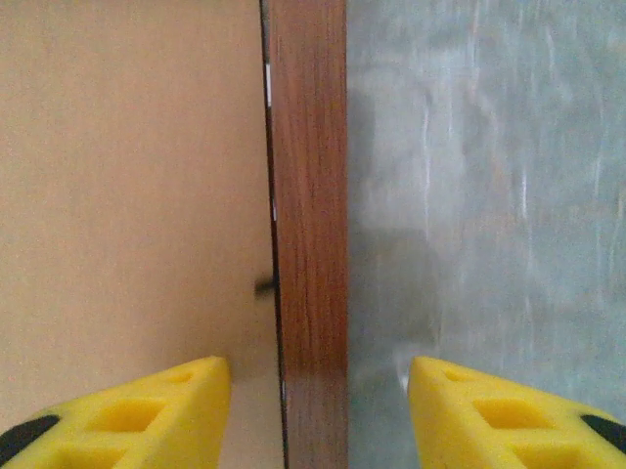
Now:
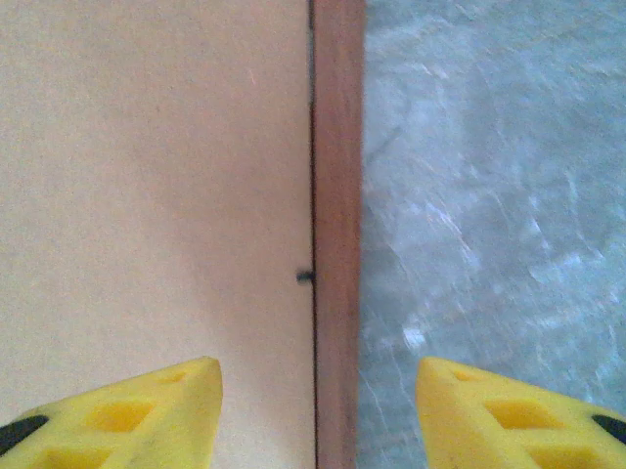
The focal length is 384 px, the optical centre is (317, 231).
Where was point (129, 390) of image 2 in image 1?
on the gripper
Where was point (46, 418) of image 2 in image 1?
on the gripper
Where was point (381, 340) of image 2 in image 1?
out of view
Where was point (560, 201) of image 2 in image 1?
out of view
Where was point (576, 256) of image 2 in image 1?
out of view
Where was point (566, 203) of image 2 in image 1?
out of view
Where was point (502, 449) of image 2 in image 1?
on the gripper
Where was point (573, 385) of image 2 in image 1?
out of view
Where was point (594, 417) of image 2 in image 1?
on the gripper
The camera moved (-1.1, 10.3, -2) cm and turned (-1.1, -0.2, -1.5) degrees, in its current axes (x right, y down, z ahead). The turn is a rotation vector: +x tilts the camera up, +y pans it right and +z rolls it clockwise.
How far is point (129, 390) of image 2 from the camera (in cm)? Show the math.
Match in image 1: it moves with the camera, so can't triangulate
Estimated depth ≈ 7.3 cm
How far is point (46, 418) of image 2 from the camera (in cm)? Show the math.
Match in image 1: it moves with the camera, so can't triangulate
Estimated depth ≈ 6.4 cm
